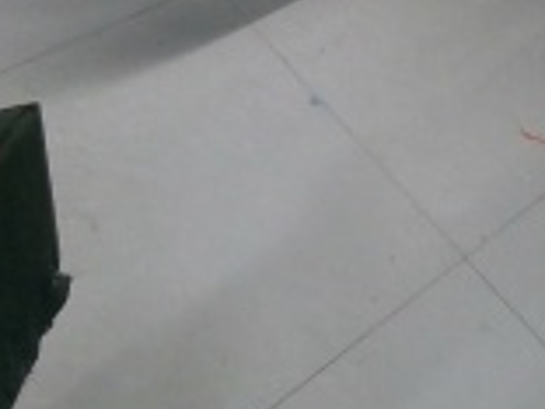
closer to viewer pixel x=316, y=15 vs pixel x=480, y=393: pixel x=480, y=393
viewer distance to pixel x=288, y=8 (centimetres): 19
pixel x=389, y=326 range from camera (centimetres): 15
pixel x=85, y=256 camera depth (centimetres): 15
distance pixel x=389, y=326 to pixel x=480, y=393 (centimetres): 2
pixel x=368, y=365 depth estimate (centimetres): 15
